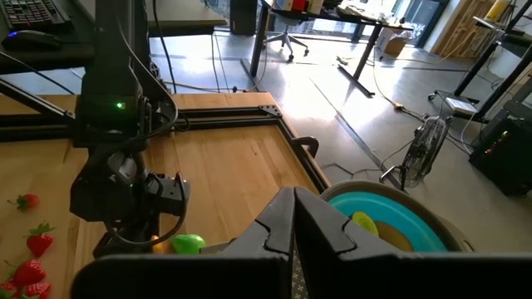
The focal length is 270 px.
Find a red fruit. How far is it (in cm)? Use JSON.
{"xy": [30, 273], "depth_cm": 38.0}
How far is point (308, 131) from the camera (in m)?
2.39
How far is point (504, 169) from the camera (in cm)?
233.7
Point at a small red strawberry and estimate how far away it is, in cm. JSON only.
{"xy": [27, 200], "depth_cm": 46.7}
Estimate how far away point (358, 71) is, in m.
3.42
